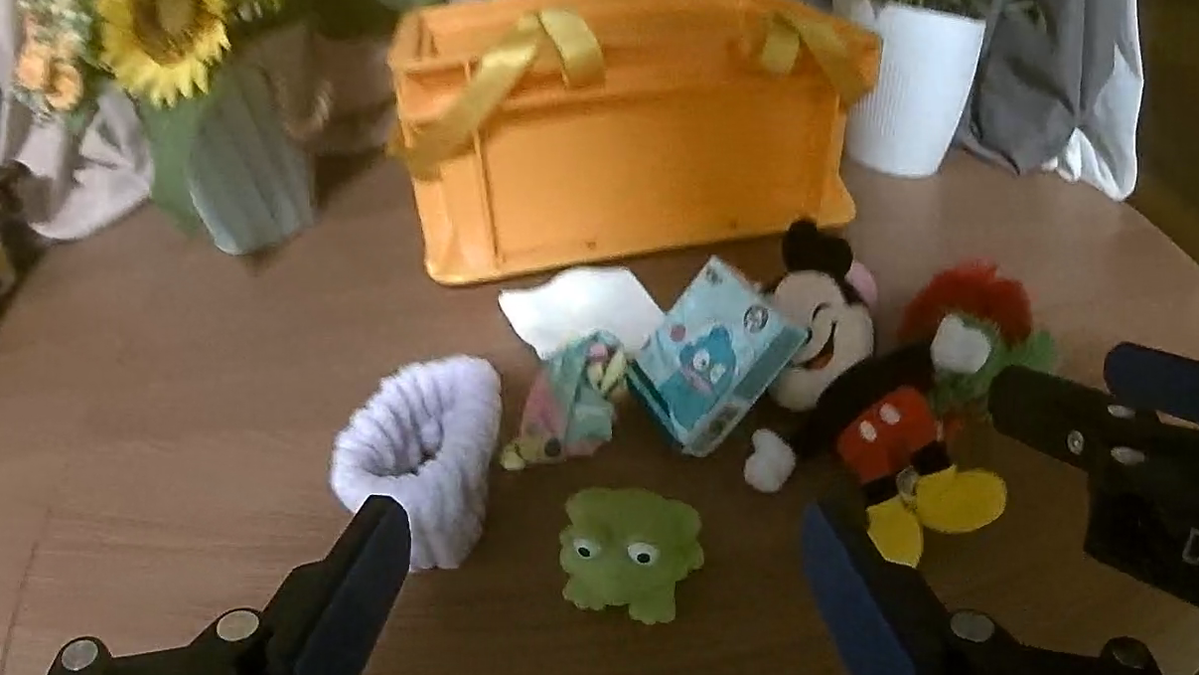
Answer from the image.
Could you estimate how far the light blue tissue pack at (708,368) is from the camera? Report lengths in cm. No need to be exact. about 24 centimetres
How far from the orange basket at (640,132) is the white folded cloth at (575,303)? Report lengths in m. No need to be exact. about 0.10 metres
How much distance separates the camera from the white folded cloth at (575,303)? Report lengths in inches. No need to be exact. about 13 inches
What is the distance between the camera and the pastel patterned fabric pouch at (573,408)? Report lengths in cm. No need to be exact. about 25 centimetres
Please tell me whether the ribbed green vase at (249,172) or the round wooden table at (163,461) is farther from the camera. the ribbed green vase
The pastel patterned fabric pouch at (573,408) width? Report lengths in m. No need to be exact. about 0.04 metres
